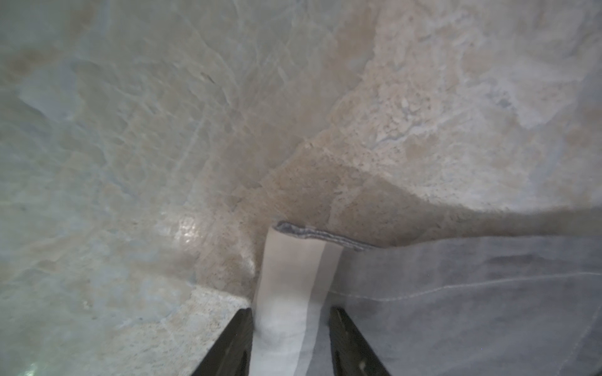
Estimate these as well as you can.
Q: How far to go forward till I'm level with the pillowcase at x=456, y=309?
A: 0.5 centimetres.
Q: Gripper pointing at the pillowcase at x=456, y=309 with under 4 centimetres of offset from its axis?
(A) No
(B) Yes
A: A
